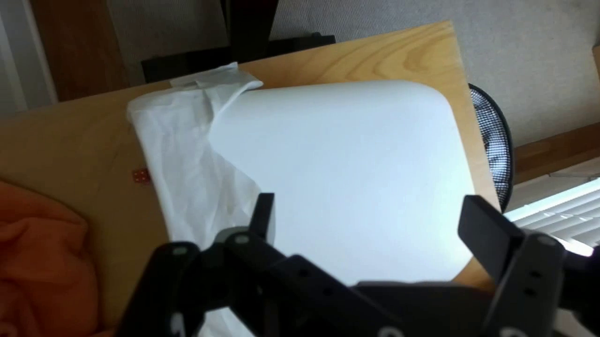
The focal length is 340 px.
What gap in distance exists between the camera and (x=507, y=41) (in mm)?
1406

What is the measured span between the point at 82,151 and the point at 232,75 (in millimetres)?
230

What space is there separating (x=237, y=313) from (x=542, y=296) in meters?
0.086

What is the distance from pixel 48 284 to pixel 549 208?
3.192ft

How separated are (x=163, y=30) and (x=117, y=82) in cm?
23.1

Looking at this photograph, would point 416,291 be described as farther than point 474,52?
No

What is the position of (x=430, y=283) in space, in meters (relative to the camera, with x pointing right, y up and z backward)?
(0.036, -0.032, -0.098)

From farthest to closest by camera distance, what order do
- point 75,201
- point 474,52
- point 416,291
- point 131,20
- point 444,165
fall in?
point 474,52 → point 131,20 → point 75,201 → point 444,165 → point 416,291

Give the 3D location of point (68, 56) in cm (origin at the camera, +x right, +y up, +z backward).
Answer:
(-75.7, 36.7, -111.2)

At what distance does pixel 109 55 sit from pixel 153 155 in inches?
43.82

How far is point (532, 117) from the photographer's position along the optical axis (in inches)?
56.66

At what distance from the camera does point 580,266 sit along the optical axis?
0.365 ft

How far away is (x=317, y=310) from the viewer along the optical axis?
0.256ft

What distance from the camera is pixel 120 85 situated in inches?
44.91

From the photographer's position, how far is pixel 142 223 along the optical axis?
42.4 cm

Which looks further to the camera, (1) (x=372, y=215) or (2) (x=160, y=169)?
(1) (x=372, y=215)

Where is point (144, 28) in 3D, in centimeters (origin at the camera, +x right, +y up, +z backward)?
(-52.8, 47.2, -114.9)

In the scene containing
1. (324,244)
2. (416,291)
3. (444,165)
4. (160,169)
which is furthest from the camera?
(444,165)

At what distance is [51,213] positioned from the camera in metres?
0.396

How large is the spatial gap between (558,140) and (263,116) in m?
1.648

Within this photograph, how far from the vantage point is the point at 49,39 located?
110.1cm

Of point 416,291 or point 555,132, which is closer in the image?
point 416,291

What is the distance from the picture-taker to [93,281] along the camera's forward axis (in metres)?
0.402
